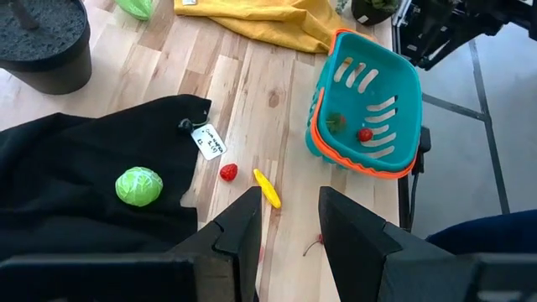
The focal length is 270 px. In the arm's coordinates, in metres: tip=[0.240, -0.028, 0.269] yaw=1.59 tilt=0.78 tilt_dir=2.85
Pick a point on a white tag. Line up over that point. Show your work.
White tag: pixel (205, 137)
Where the gripper would land: (217, 245)
Gap right in the picture ~ -0.028 m
Gap up in the picture ~ 0.154 m
Picture right, in the arm's axes = (cos(yaw), sin(yaw)) = (cos(1.59), sin(1.59)) = (-0.019, 1.000)
Picture up, in the arm's axes = (-sin(yaw), cos(yaw)) = (-1.000, -0.019)
Move = gap right * picture right + gap up * picture up = -0.028 * (-0.019, 1.000) + 0.154 * (-1.000, -0.019) = (-0.153, -0.031) m
New position = tip + move = (0.240, -0.028) + (-0.153, -0.031) = (0.087, -0.059) m
Length of the move = sqrt((-0.153)**2 + (-0.031)**2) = 0.156 m
Lined up to begin with (within 0.02 m)? 0.156 >= 0.02, so no
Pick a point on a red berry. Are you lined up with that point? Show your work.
Red berry: pixel (230, 169)
Where the gripper would land: (217, 245)
Gap right in the picture ~ 0.009 m
Gap up in the picture ~ 0.103 m
Picture right, in the arm's axes = (cos(yaw), sin(yaw)) = (cos(1.59), sin(1.59)) = (-0.019, 1.000)
Picture up, in the arm's axes = (-sin(yaw), cos(yaw)) = (-1.000, -0.019)
Move = gap right * picture right + gap up * picture up = 0.009 * (-0.019, 1.000) + 0.103 * (-1.000, -0.019) = (-0.103, 0.007) m
New position = tip + move = (0.240, -0.028) + (-0.103, 0.007) = (0.137, -0.021) m
Length of the move = sqrt((-0.103)**2 + 0.007**2) = 0.103 m
Lined up (within 0.02 m)? 0.103 >= 0.02, so no
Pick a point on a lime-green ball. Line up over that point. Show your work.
Lime-green ball: pixel (138, 184)
Where the gripper would land: (217, 245)
Gap right in the picture ~ -0.102 m
Gap up in the picture ~ 0.063 m
Picture right, in the arm's axes = (cos(yaw), sin(yaw)) = (cos(1.59), sin(1.59)) = (-0.019, 1.000)
Picture up, in the arm's axes = (-sin(yaw), cos(yaw)) = (-1.000, -0.019)
Move = gap right * picture right + gap up * picture up = -0.102 * (-0.019, 1.000) + 0.063 * (-1.000, -0.019) = (-0.061, -0.103) m
New position = tip + move = (0.240, -0.028) + (-0.061, -0.103) = (0.179, -0.131) m
Length of the move = sqrt((-0.061)**2 + (-0.103)**2) = 0.120 m
Lined up to begin with (within 0.02 m)? 0.120 >= 0.02, so no
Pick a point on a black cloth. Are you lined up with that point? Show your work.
Black cloth: pixel (68, 153)
Where the gripper would land: (217, 245)
Gap right in the picture ~ -0.193 m
Gap up in the picture ~ 0.102 m
Picture right, in the arm's axes = (cos(yaw), sin(yaw)) = (cos(1.59), sin(1.59)) = (-0.019, 1.000)
Picture up, in the arm's axes = (-sin(yaw), cos(yaw)) = (-1.000, -0.019)
Move = gap right * picture right + gap up * picture up = -0.193 * (-0.019, 1.000) + 0.102 * (-1.000, -0.019) = (-0.098, -0.195) m
New position = tip + move = (0.240, -0.028) + (-0.098, -0.195) = (0.142, -0.223) m
Length of the move = sqrt((-0.098)**2 + (-0.195)**2) = 0.218 m
Lined up (within 0.02 m)? 0.218 >= 0.02, so no
